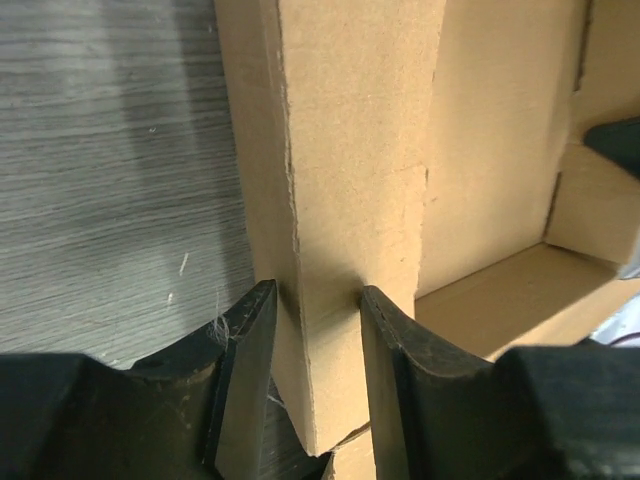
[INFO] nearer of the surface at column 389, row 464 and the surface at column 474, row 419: the surface at column 474, row 419
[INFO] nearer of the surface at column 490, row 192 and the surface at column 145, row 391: the surface at column 145, row 391
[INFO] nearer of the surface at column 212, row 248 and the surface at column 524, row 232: the surface at column 212, row 248
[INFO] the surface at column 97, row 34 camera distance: 12.4 centimetres
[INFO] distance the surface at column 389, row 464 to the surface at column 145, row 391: 6.2 centimetres
